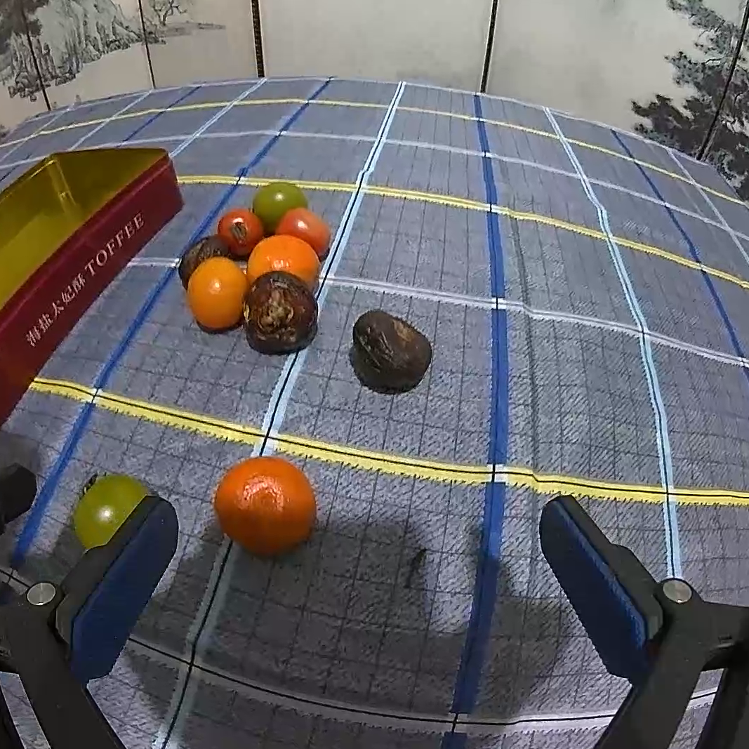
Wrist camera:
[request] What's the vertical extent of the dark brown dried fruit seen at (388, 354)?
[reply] approx. 3.1 cm
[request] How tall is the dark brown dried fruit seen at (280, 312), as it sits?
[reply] approx. 3.5 cm
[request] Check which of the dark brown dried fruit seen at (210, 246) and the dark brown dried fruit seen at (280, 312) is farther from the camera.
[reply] the dark brown dried fruit seen at (210, 246)
